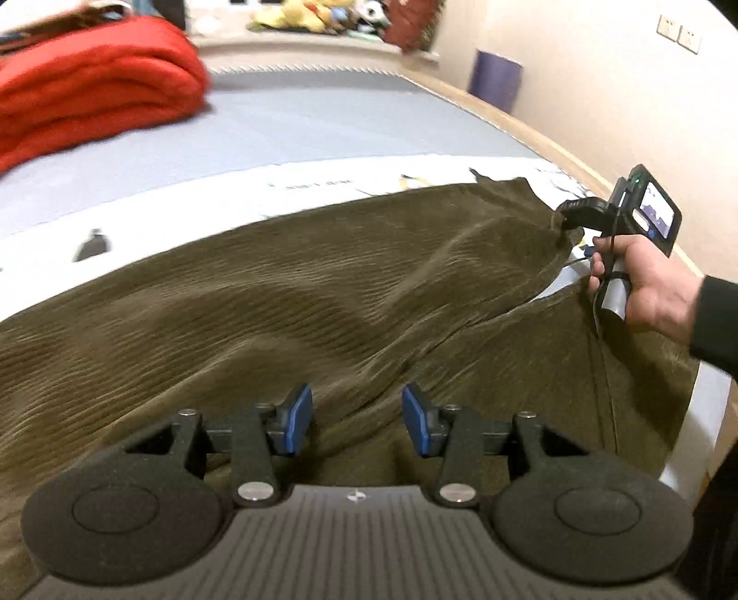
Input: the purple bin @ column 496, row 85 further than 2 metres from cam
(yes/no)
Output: No
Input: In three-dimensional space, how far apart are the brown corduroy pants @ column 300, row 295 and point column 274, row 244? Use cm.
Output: I'd say 9.0 centimetres.
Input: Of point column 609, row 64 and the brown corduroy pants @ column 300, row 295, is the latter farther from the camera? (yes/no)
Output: No
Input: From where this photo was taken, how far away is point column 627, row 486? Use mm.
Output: Approximately 50 millimetres.
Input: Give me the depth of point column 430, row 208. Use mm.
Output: That's 431 millimetres.
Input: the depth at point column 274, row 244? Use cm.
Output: Depth: 32.7 centimetres.
